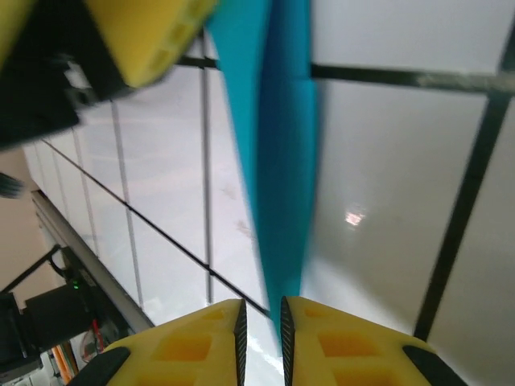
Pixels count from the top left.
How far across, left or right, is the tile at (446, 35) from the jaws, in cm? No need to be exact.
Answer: Just about 4 cm right.
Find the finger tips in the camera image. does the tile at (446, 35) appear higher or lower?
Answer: The tile at (446, 35) is higher in the camera image.
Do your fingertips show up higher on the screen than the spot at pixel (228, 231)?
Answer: No.
